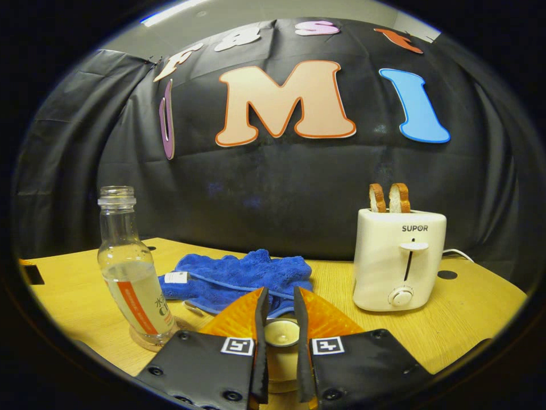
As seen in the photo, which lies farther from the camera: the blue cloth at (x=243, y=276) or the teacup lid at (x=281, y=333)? the blue cloth
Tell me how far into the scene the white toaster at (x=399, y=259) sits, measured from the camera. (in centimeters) roughly 18.1cm
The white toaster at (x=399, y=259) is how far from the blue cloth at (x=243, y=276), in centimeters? roughly 23.4cm
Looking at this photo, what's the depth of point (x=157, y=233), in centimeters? roughly 68.0cm
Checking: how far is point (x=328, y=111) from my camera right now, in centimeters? roughly 39.0cm
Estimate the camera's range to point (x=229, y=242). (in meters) roughly 0.556m
